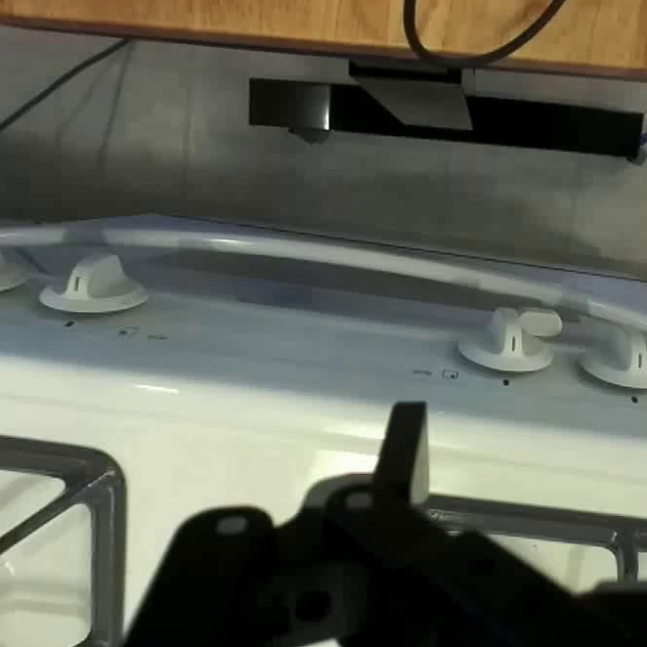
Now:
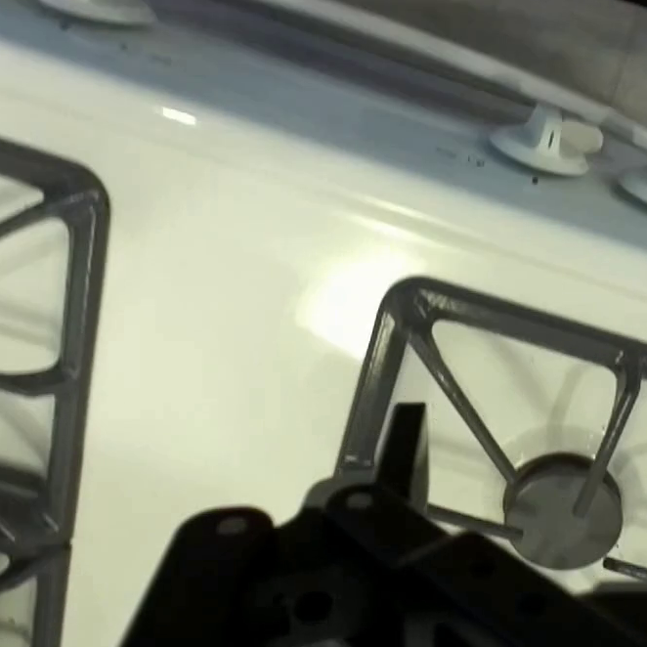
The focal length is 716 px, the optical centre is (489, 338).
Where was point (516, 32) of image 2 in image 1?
[471, 190]
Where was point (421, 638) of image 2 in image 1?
on the gripper
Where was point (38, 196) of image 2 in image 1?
[60, 485]
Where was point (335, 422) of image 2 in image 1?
hidden
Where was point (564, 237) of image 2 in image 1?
[541, 437]
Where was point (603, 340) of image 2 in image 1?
[595, 523]
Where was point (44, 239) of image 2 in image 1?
[66, 517]
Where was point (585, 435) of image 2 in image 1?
hidden
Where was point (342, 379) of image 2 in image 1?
hidden
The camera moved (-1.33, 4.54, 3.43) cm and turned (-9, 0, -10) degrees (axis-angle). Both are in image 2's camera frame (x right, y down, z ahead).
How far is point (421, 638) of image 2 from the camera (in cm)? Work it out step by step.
Match in image 1: it moves with the camera, so can't triangulate
Estimated depth ≈ 9.5 cm
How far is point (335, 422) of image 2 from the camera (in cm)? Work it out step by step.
Match in image 1: hidden, so can't triangulate
Estimated depth ≈ 39.4 cm
